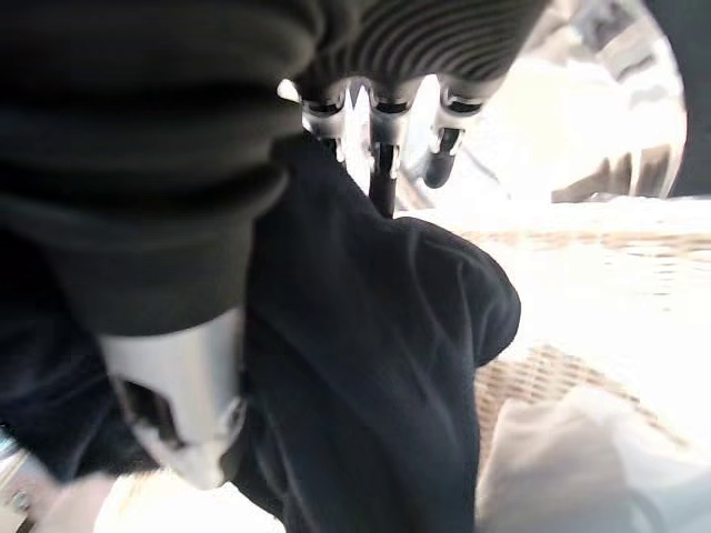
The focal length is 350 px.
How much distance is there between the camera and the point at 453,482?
0.309 ft

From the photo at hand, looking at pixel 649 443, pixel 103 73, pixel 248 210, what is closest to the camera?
pixel 103 73

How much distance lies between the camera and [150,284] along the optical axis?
7.0 cm

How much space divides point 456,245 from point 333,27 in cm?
6.7

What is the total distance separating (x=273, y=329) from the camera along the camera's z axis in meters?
0.093

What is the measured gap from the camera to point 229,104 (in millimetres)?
62

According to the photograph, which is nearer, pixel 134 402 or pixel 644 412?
pixel 134 402

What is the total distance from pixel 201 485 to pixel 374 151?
0.150 meters

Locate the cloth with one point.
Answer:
[367,368]

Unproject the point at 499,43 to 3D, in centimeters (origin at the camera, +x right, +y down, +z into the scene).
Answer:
(4.2, -6.3, 9.3)

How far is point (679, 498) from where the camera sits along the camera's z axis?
130 millimetres

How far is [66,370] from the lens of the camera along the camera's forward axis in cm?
9.2

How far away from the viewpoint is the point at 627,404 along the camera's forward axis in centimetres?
17.5

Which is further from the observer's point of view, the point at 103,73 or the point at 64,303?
the point at 64,303

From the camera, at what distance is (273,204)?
87 mm

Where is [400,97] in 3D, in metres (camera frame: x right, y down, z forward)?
(0.024, -0.071, 0.135)

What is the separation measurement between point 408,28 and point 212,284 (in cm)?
7.5

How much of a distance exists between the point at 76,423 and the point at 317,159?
0.105 m

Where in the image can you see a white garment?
(578,455)
